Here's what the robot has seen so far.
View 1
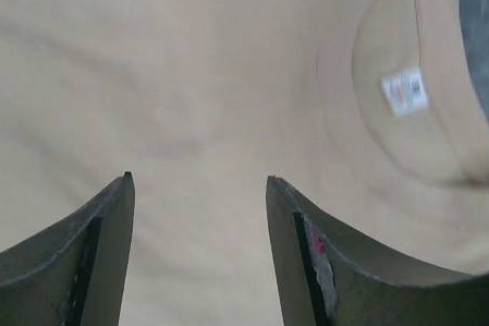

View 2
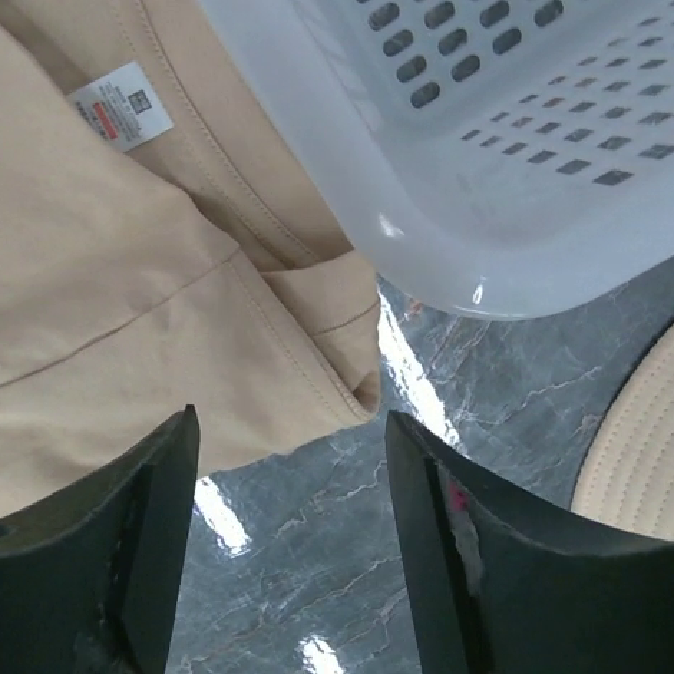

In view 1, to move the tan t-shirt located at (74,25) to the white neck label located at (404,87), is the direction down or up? down
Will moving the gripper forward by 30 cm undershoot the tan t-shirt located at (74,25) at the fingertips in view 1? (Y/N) N.
